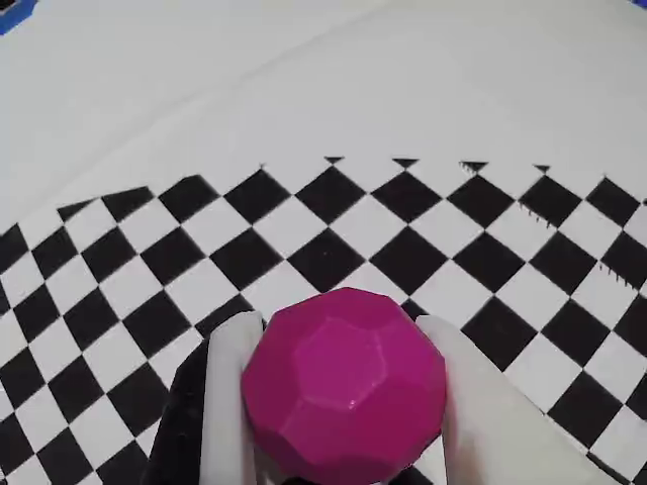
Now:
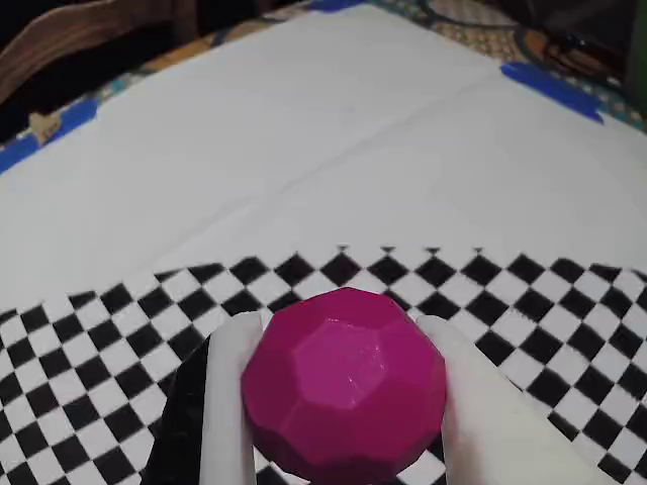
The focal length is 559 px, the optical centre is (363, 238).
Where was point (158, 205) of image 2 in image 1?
[77, 110]
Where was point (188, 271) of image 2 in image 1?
[101, 202]
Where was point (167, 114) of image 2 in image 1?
out of view
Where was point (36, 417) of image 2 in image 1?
out of view
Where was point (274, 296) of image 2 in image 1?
[224, 238]
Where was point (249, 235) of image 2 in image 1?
[192, 144]
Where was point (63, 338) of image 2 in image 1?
out of view
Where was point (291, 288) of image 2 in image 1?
[251, 225]
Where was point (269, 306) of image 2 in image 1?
[215, 253]
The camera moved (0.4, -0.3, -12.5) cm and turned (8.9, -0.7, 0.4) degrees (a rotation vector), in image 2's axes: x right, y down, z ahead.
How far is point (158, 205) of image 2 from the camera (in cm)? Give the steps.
In image 1: (77, 110)
Lens distortion: too large to triangulate
Depth ≈ 37.5 cm
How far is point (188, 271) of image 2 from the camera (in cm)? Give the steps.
In image 1: (101, 202)
Lens distortion: too large to triangulate
Depth ≈ 33.3 cm
